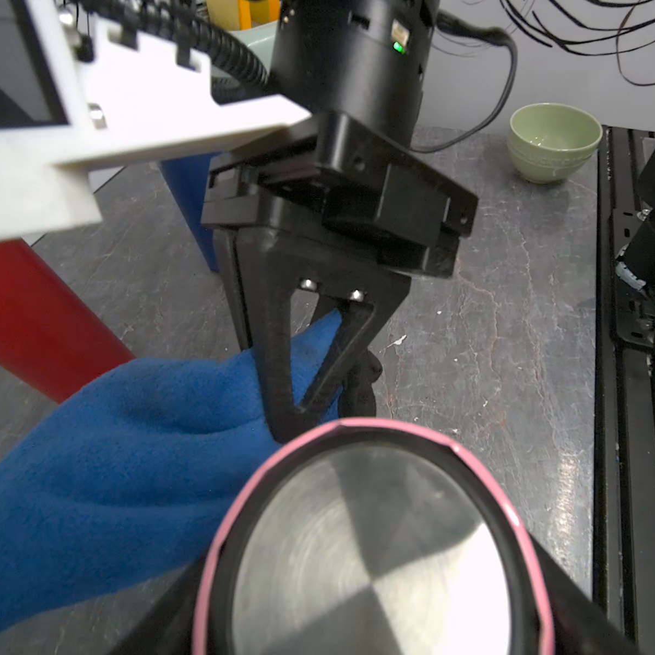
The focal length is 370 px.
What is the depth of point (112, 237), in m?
0.50
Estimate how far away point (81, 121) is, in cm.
8.3
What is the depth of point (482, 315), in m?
0.40
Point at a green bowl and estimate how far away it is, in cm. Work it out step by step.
Pixel: (556, 135)
Endpoints: (507, 143), (598, 143)
Apparent size = 598 - 507 = 91 px
Physical size ≈ 12.0 cm
Distance = focal length * physical size / apparent size = 370 * 12.0 / 91 = 48.8 cm
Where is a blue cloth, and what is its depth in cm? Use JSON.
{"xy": [101, 506], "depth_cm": 12.1}
